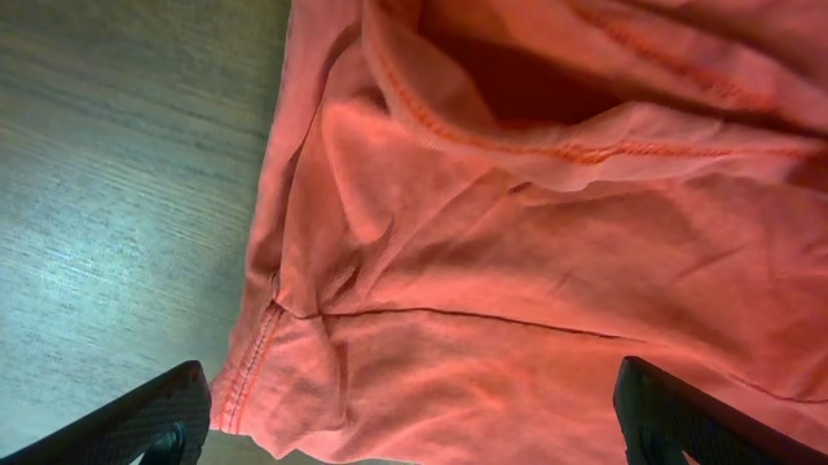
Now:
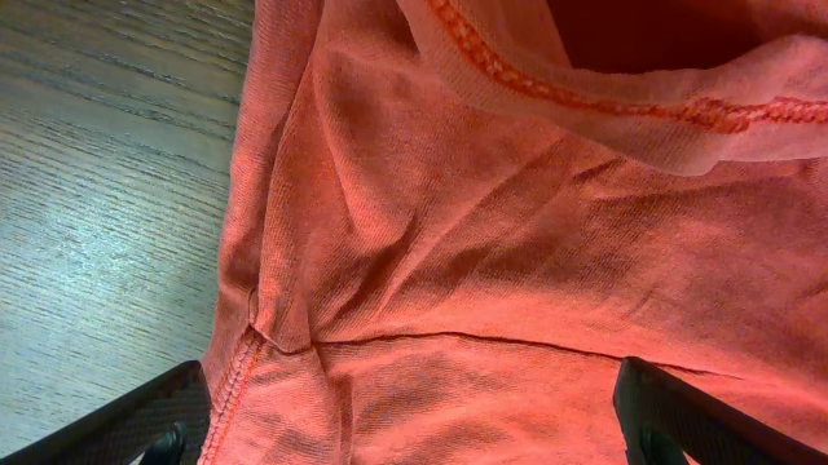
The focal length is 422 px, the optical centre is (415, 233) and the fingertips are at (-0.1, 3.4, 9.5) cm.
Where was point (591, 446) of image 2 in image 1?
[536, 401]
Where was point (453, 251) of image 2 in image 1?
[421, 245]
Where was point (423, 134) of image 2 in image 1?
[398, 162]
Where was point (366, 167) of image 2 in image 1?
[358, 184]
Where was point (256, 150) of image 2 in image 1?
[278, 172]
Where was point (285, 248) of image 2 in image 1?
[300, 243]
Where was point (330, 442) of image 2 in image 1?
[332, 387]
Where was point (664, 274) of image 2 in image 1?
[577, 261]
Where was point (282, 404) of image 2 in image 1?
[296, 358]
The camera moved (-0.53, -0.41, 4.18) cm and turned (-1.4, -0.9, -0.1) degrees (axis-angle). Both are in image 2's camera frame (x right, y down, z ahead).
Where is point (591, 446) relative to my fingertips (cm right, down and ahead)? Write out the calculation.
In image 1: (536, 401)
Lens distortion: small
With the camera's turn undone = (536, 401) rotated by (1.4, 0.9, 0.1) degrees = (542, 390)
Shift in y = 390 − 446 = -56 px
Pixels from centre = 390 − 233 = 157 px
Depth = (focal length × move down − pixels from centre × move ahead) / shift = (422 × (-0.41) − 157 × 4.18) / (-56) = (-173.02 − 656.26) / (-56) = -829.28 / (-56) = 14.8 cm
Right of the camera ≈ 6.3 cm
Down from the camera ≈ 7.6 cm
Offset = (right, down, depth) − fingertips = (6.3, 7.6, 14.8) − (-0.1, 3.4, 9.5) = (6.4, 4.2, 5.3) cm
Would the fingertips close on that exact spot? no
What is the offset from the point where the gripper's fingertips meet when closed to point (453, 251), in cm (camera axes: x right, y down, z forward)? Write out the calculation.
In image 1: (421, 245)
Lens distortion: small
With the camera's turn undone = (421, 245) rotated by (1.4, 0.9, 0.1) degrees = (428, 235)
Shift in x = 428 − 453 = -25 px
Pixels from centre = 428 − 415 = 13 px
Depth = (focal length × move right − pixels from centre × move ahead) / shift = (422 × (-0.53) − 13 × 4.18) / (-25) = (-223.66 − 54.34) / (-25) = -278 / (-25) = 11.1 cm
Right of the camera = (x − centre x) × depth / focal length = (453 − 415) × 11.1 / 422 = 1.0 cm
Down from the camera = (y − centre y) × depth / focal length = (251 − 233) × 11.1 / 422 = 0.5 cm
Offset = (right, down, depth) − fingertips = (1.0, 0.5, 11.1) − (-0.1, 3.4, 9.5) = (1.1, -2.9, 1.6) cm
Would the fingertips close on that exact spot? no
